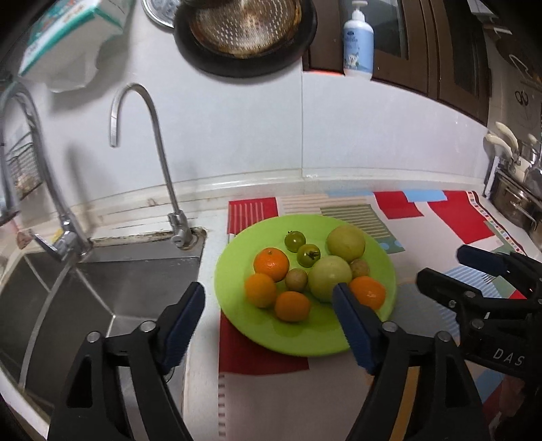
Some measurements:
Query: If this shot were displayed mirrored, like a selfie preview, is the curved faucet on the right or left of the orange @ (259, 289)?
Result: Right
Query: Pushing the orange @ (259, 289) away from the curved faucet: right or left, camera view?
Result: Right
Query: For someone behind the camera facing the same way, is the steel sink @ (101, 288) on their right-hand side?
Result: No
